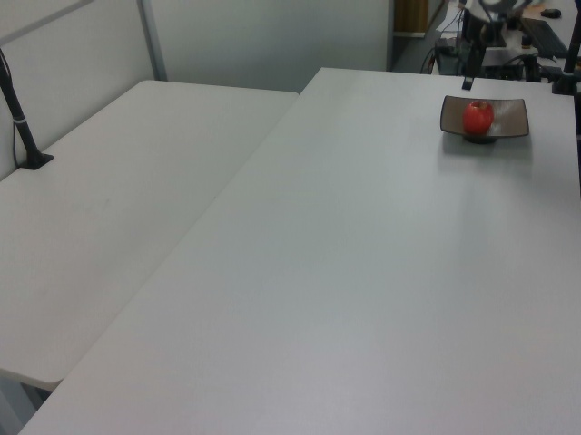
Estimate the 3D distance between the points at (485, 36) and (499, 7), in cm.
16.4
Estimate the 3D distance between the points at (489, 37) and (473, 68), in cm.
13.6
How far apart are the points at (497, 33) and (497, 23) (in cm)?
2.5
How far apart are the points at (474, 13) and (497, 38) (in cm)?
8.4
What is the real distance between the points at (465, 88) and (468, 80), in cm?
2.2
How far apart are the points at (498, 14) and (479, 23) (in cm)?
4.3
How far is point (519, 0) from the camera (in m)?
1.082
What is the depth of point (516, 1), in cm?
107.6
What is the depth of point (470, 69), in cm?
139.2
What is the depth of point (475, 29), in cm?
125.6
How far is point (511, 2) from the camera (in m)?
1.071
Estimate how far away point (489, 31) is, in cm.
124.6
